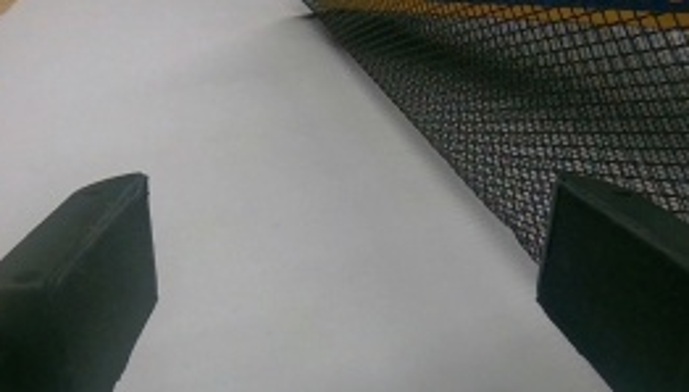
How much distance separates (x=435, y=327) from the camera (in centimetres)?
17.7

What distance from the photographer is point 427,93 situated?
0.907 ft

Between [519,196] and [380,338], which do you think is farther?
[519,196]

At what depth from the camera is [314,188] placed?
227 millimetres

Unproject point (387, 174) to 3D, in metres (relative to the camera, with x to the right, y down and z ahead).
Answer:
(0.017, -0.008, 0.236)

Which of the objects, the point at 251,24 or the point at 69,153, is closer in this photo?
the point at 69,153

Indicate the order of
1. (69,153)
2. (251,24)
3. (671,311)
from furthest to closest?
(251,24), (69,153), (671,311)

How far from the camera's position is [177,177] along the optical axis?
229mm

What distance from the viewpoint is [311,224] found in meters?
0.210

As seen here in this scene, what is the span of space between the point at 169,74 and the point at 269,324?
170 mm

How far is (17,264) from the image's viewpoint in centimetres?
7.3

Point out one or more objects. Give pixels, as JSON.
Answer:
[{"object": "mesh holder", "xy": [608, 109]}]

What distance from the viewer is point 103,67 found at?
29.8cm

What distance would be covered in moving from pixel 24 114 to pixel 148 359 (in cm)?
15.9

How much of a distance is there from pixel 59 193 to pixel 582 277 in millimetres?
194

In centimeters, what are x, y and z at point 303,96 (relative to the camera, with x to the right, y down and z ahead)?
(-2.0, -4.9, 28.2)

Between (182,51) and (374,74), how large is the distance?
10.8cm

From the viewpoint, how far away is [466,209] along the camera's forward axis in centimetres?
22.1
